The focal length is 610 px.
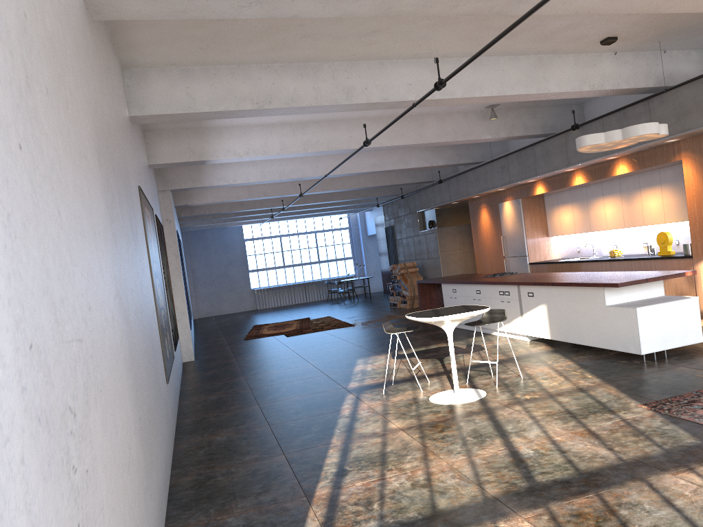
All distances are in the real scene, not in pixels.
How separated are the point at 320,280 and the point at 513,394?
65.7ft

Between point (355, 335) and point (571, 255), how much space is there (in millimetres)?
4891

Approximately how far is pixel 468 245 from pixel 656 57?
28.2 feet

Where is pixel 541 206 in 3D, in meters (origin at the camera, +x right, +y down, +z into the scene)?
(3.54, -1.53, 13.14)

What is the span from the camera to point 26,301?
1.56 meters

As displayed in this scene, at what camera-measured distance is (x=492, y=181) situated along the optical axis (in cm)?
1311

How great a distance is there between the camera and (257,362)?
35.9 ft

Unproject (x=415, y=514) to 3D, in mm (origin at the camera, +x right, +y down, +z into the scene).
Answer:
(243, 1501, 3830)

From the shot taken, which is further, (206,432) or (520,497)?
(206,432)

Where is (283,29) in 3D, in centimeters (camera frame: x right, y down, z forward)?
(-93, -243, 598)

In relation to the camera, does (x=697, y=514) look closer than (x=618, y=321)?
Yes

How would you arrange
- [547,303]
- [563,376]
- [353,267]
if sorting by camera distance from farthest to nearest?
[353,267], [547,303], [563,376]

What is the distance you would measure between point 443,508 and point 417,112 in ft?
25.7

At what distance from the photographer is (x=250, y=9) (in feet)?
13.9

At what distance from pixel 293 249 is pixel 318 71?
758 inches

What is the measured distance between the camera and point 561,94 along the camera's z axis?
8.17m

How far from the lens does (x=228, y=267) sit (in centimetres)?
2519

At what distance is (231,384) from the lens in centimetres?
913

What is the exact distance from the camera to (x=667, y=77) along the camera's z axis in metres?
8.54

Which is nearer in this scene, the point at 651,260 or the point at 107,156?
the point at 107,156

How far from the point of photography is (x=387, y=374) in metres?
8.37

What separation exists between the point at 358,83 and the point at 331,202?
11975 millimetres

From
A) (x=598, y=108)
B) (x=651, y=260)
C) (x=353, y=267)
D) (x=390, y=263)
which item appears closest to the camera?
(x=651, y=260)
